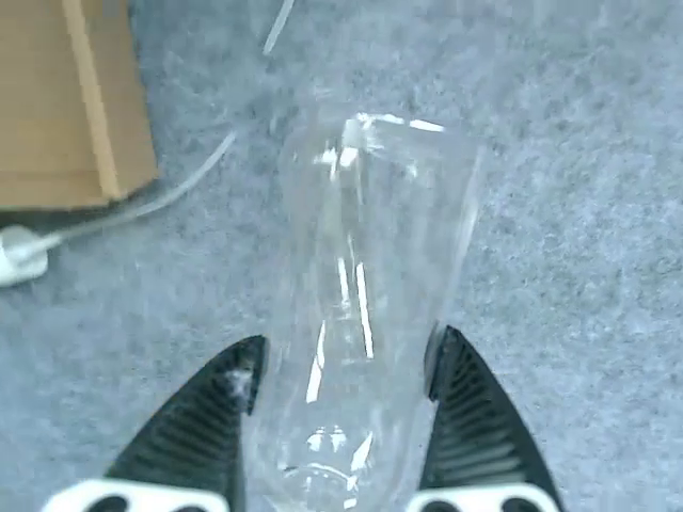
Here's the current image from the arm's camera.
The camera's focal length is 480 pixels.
### Camera-to-point at (101, 331) range?
9 inches

### By what amount is the point at (53, 57) deeper than the point at (224, 437)?
4 inches

### Need to know if the point at (215, 27) is further from the camera than the point at (213, 246).
no

### distance camera the point at (583, 362)
9 inches

### distance camera the point at (620, 350)
9 inches

